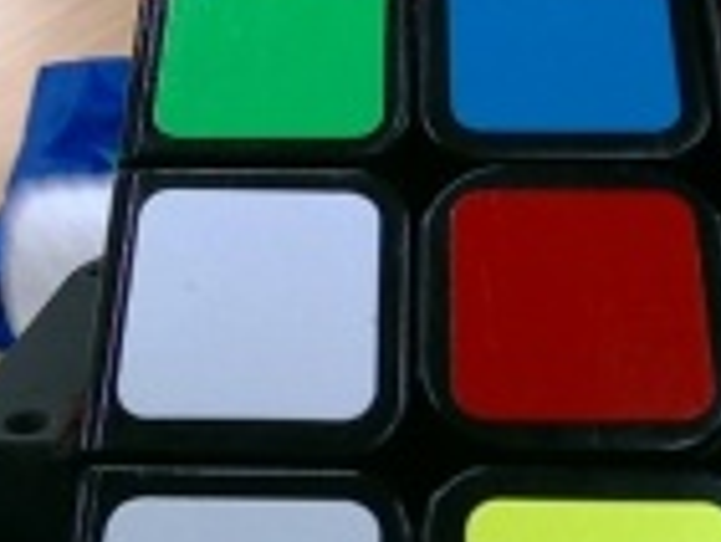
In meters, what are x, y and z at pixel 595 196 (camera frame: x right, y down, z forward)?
(0.017, -0.005, 0.078)

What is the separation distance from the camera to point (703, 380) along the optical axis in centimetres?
7.3

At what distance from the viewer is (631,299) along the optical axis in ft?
0.246

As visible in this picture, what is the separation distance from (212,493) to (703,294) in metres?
0.036

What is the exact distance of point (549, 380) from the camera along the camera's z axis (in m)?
0.073

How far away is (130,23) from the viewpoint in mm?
482

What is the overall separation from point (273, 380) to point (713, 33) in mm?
42

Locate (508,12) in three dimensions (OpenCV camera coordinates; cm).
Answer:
(1.1, -2.0, 8.5)

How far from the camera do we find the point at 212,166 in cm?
8.1

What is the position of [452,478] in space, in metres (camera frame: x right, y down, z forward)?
(0.006, 0.013, 0.071)

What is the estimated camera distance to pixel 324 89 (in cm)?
8.2

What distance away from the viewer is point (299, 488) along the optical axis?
72 mm

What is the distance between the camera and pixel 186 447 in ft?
0.241

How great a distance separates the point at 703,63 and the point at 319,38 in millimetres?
29

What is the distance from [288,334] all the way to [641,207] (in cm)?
2.6

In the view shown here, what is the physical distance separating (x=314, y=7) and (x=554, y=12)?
0.060 feet

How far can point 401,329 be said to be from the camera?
0.247 ft
